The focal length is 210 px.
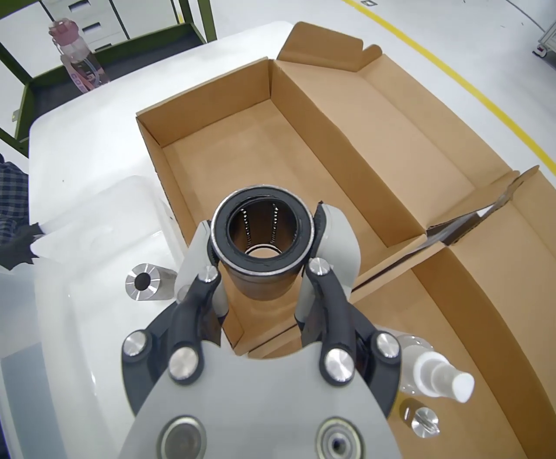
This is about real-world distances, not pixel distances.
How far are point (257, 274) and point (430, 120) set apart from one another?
16.06 inches

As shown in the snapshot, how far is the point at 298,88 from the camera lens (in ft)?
0.906

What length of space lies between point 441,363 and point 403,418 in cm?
11.8

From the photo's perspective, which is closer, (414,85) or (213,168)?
(213,168)

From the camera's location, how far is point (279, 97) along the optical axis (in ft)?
1.073

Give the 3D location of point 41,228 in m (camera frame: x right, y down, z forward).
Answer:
(-0.219, 0.010, 0.187)

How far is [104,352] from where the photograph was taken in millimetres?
234

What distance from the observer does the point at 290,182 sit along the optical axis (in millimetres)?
295

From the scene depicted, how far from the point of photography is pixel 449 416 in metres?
0.187

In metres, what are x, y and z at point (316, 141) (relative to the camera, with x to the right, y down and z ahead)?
(0.065, -0.110, 0.292)

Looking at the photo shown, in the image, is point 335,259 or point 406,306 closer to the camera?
point 335,259

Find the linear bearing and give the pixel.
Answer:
[260,280]

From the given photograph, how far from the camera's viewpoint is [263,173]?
11.96 inches

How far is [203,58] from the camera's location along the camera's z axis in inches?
16.24

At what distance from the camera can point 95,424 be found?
0.672 ft

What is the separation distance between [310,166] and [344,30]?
1.814 meters

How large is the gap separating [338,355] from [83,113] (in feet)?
1.805

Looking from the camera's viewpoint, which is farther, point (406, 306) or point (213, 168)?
point (213, 168)
